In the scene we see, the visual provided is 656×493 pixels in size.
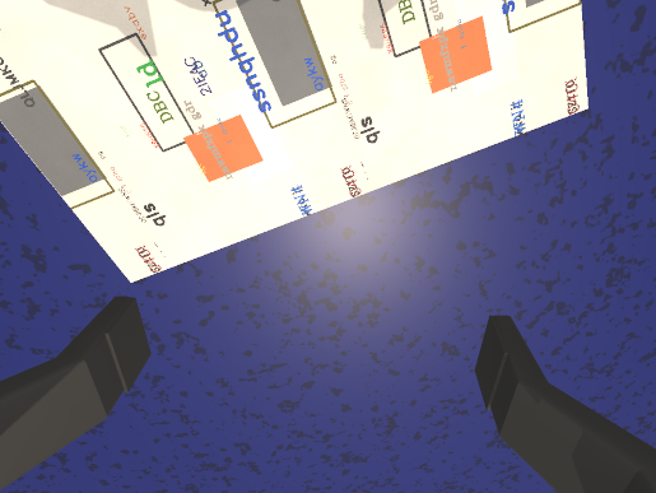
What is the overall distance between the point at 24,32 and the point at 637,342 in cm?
45.3

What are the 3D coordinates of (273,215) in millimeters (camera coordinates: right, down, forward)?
(-33, -19, 253)

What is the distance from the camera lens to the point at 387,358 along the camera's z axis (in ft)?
1.047

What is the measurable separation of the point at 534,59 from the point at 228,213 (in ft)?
0.630

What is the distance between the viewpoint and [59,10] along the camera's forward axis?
0.195 metres

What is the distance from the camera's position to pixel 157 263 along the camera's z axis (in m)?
0.265

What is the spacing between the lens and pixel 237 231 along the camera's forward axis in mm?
257

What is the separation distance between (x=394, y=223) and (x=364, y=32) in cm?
11.1

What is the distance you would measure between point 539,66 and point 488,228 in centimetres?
10.0

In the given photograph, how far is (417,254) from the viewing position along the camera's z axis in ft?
0.893

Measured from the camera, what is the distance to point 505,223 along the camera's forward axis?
0.264 m

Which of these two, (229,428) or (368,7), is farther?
(229,428)

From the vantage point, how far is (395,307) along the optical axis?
29.4 centimetres

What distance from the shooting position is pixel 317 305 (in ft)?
0.949

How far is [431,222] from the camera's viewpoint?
0.261 meters

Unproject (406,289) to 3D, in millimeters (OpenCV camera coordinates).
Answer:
(56, 30, 287)

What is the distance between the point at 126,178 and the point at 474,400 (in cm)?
31.4

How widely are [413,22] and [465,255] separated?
0.148 metres

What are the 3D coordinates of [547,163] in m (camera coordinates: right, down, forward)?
(0.135, -0.051, 0.244)
